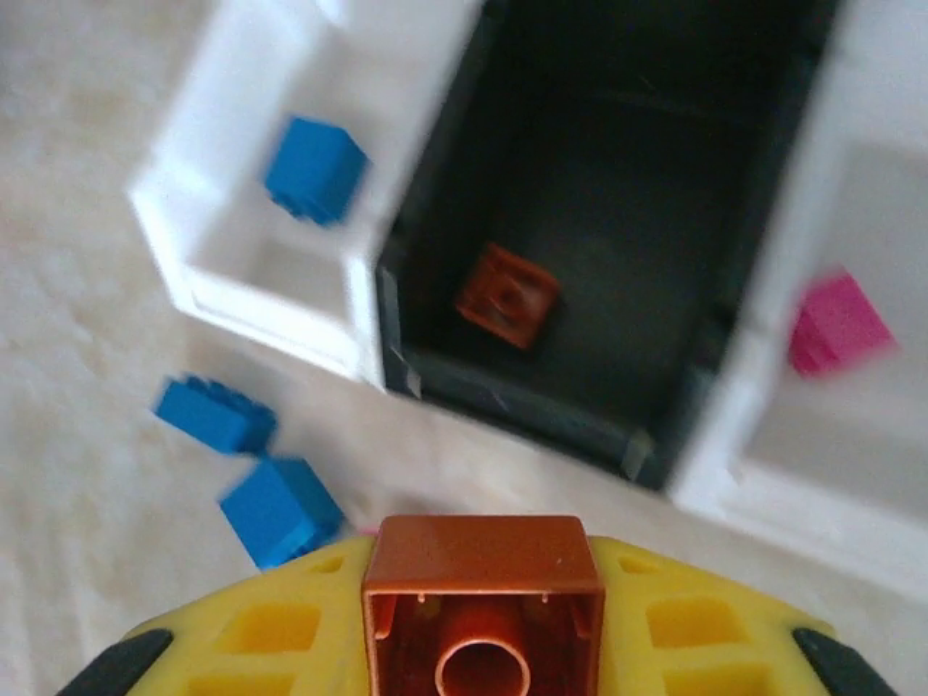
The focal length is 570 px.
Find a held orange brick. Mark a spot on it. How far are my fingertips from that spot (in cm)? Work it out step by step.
Where the fingertips would meet: pixel (468, 569), depth ≈ 9.3 cm
Held orange brick: pixel (482, 601), depth ≈ 7.3 cm
Ahead = object depth - fingertip depth = 7.3 - 9.3 = -2.0 cm
Right of the fingertips ≈ 0.2 cm
Down from the fingertips ≈ -0.4 cm
Straight-line distance = sqrt(ahead^2 + right^2 + down^2) = sqrt((-2.0)^2 + 0.2^2 + (-0.4)^2) = 2.0 cm
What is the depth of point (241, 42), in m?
0.253
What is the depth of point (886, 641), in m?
0.204
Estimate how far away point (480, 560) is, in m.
0.073
